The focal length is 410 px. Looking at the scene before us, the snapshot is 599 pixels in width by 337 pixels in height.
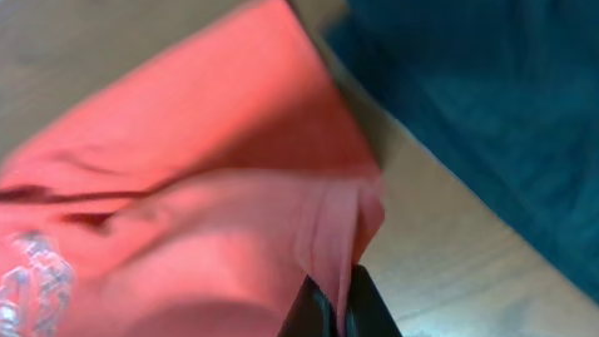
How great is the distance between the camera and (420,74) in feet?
0.944

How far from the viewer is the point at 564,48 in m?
0.239

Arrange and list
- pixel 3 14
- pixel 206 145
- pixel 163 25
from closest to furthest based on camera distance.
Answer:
pixel 206 145 < pixel 163 25 < pixel 3 14

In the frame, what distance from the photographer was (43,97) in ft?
1.479

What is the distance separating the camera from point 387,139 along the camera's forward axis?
0.309m

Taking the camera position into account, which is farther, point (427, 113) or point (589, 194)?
point (427, 113)

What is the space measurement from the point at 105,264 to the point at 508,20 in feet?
1.290

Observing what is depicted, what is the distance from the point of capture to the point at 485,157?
0.899ft

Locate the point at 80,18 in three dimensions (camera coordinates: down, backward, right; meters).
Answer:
(-0.157, -0.437, -0.227)

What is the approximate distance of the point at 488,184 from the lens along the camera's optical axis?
274mm

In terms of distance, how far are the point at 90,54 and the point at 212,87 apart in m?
0.155

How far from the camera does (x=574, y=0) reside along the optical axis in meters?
0.228

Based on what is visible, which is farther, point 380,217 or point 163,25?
point 163,25

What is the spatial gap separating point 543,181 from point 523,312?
92mm

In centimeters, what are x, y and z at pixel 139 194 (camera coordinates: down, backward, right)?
(2.4, -38.9, -14.6)

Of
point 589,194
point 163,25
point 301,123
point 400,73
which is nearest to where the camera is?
point 589,194

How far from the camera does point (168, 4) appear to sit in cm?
39.5

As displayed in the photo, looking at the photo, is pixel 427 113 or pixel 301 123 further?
pixel 301 123

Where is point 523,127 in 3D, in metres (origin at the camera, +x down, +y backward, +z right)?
(-0.028, -0.263, 0.152)

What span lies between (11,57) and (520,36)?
51.5 centimetres

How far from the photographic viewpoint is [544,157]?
0.255 meters

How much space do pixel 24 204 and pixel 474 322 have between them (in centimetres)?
43.8
